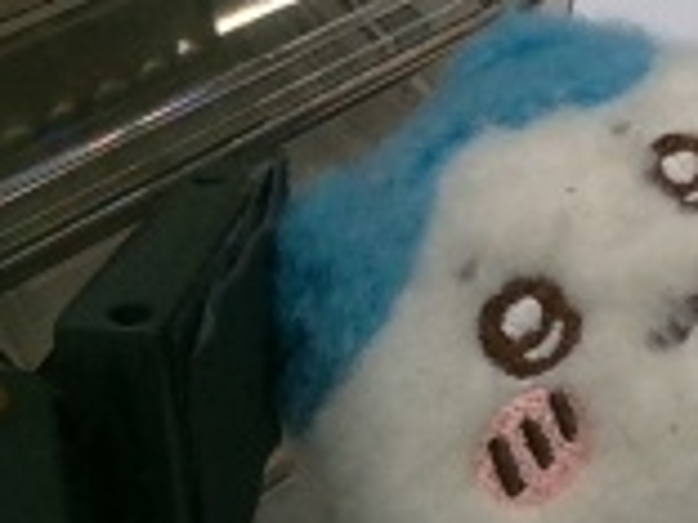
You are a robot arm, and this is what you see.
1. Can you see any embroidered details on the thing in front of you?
Yes, there are some.
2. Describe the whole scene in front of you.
A fuzzy white plush toy with blue patches, embroidered brown eyes and a pink striped cheek fills the right side of the view. A dark gripper finger is at the left, against the blue part of the toy. Behind them, shiny metallic bars or rails run diagonally across the upper left.
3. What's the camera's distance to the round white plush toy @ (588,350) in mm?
around 68 mm
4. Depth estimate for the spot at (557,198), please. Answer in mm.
around 70 mm
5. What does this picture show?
It shows a close-up of a white and blue plush toy's face beside a dark gripper finger, with shiny metallic bars or rails in the background.
